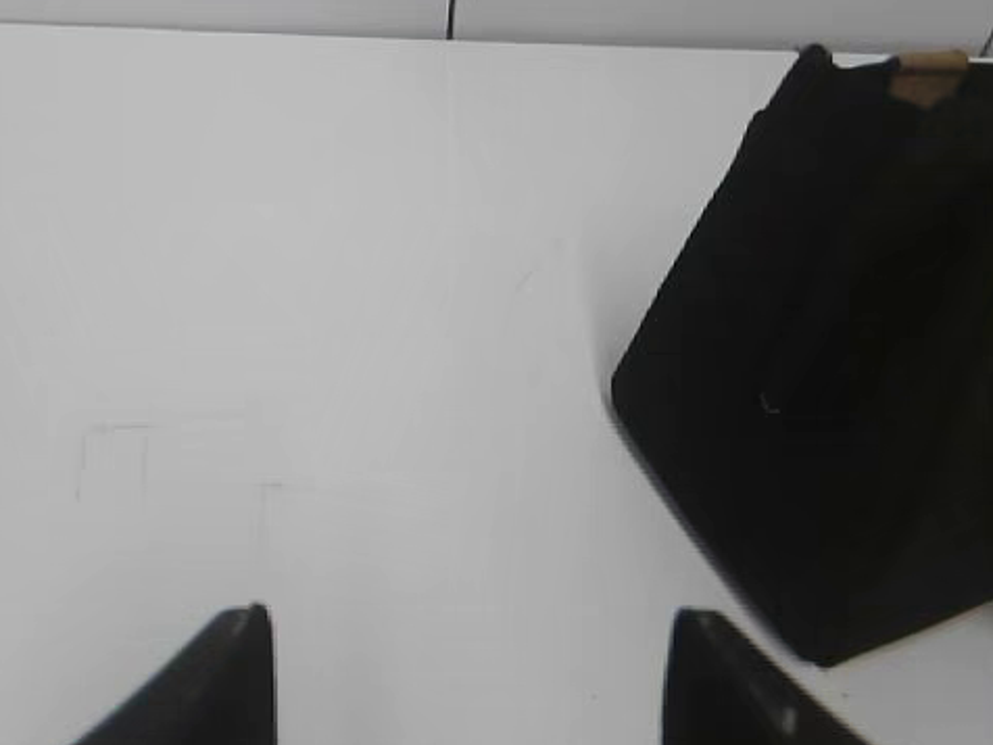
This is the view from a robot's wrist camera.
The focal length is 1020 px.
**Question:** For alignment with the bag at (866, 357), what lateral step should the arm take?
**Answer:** Right by 12 centimeters

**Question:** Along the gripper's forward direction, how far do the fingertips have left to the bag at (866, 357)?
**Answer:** About 19 centimeters

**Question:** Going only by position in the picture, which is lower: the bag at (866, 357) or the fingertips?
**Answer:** The fingertips

